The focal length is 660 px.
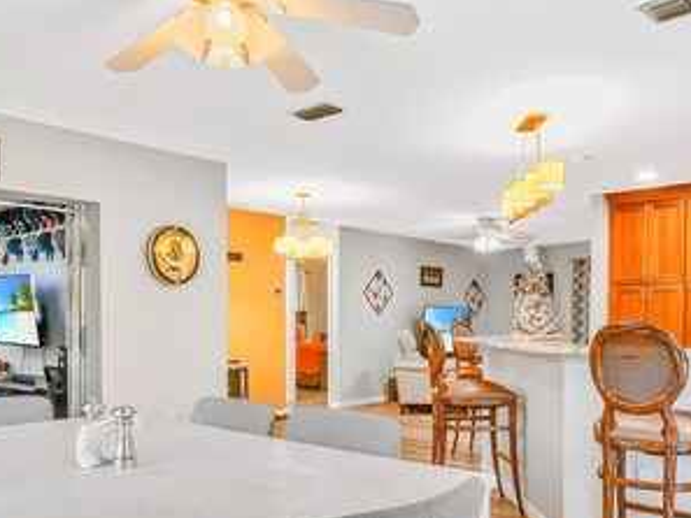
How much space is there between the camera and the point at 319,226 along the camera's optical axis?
8822 mm

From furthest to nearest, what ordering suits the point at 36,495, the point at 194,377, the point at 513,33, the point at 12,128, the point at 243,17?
1. the point at 194,377
2. the point at 12,128
3. the point at 513,33
4. the point at 243,17
5. the point at 36,495

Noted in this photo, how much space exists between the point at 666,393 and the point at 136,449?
6.18ft

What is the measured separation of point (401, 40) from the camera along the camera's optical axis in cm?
309

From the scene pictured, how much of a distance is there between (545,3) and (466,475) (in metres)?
1.96

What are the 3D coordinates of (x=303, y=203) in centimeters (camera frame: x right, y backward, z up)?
(-42, -703, 54)

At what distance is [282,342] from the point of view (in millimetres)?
8029

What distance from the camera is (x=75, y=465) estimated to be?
70.9 inches

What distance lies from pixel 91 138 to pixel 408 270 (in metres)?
6.11

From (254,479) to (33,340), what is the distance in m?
5.86

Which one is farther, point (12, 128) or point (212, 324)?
point (212, 324)

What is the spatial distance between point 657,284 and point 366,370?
4.29 metres

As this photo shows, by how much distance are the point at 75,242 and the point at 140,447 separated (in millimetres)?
3000

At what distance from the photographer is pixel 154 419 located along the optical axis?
100 inches

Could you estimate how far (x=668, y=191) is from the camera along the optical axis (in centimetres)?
606

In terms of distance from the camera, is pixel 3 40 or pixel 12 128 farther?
pixel 12 128

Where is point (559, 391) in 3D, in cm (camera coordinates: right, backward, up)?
(111, -332, -69)

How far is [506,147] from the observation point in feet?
15.8

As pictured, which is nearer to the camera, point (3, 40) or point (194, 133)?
point (3, 40)

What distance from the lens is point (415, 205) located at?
23.8 feet

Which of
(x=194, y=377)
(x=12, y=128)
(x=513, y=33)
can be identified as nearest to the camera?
(x=513, y=33)

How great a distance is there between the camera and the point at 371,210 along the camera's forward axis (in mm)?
7583

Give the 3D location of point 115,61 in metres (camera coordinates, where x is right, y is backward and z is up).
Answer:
(-0.85, -2.64, 0.72)
